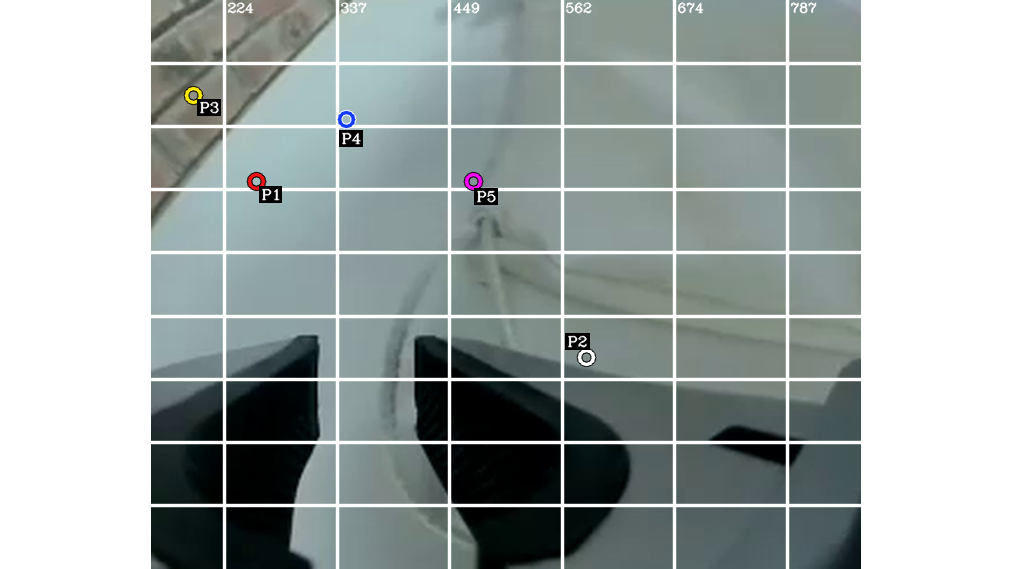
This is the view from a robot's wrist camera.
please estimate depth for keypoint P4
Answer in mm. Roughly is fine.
230

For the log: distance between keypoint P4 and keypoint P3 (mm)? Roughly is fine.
164

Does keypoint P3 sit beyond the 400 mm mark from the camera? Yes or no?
No

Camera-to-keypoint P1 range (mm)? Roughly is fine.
206

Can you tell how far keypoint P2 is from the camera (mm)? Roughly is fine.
154

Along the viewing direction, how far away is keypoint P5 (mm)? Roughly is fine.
185

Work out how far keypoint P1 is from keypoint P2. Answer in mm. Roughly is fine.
242

